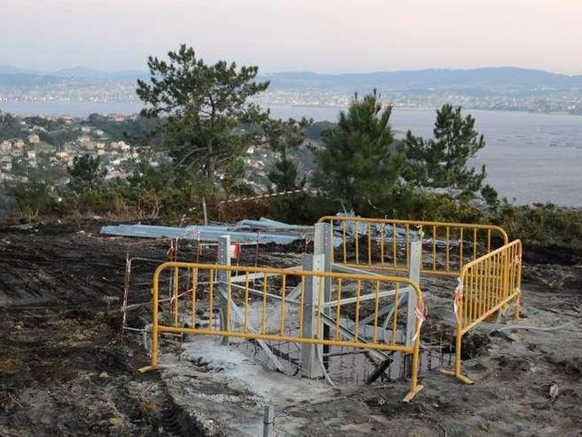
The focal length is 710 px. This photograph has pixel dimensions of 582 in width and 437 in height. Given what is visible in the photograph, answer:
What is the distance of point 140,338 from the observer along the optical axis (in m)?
8.64

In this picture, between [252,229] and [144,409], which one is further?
[252,229]

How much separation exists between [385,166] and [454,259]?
3.70 meters

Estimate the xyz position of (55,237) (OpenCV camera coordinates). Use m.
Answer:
(-5.39, 0.44, 16.26)

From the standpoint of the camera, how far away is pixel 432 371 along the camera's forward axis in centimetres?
772

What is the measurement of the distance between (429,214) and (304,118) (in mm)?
14862

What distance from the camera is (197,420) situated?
6.11 meters

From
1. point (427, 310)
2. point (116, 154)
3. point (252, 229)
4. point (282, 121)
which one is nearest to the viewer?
point (427, 310)

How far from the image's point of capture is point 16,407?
20.7 feet

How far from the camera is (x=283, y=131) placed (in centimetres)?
3190

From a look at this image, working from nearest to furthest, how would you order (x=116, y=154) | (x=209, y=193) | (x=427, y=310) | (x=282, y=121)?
(x=427, y=310), (x=209, y=193), (x=282, y=121), (x=116, y=154)

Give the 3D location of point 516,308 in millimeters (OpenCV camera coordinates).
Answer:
(3200, 1277, 10000)

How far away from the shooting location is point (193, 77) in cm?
3001

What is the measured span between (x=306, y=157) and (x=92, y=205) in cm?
1626

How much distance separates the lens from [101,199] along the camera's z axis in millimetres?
21120

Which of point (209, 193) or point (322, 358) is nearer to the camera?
point (322, 358)

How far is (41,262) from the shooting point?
13.3m

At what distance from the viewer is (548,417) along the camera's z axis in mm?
6480

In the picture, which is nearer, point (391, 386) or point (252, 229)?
point (391, 386)

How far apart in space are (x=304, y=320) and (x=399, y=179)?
11301 millimetres

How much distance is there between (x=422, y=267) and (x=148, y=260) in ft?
17.1

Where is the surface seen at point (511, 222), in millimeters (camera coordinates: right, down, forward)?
(5881, 117, 18817)

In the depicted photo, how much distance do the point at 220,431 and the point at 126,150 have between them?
103 ft
